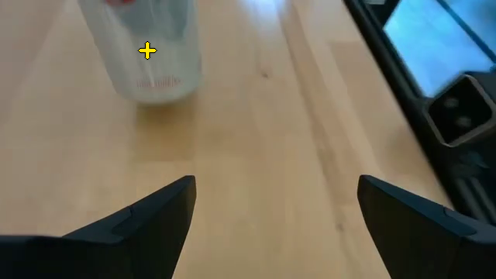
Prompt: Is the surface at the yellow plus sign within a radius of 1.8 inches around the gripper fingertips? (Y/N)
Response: N

